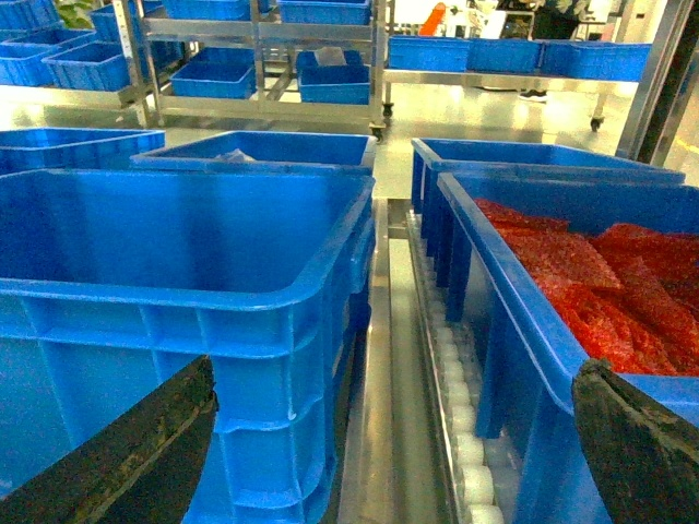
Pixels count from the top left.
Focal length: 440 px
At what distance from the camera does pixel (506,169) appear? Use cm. It's about 62.7 centimeters away.
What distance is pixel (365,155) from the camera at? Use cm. It's 73.8 centimeters away.
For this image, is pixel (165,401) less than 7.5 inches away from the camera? Yes.
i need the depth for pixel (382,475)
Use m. About 0.386 meters from the camera.
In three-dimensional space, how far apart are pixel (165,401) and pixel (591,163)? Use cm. My estimate is 96.5 centimeters.
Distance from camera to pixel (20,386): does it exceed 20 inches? No.
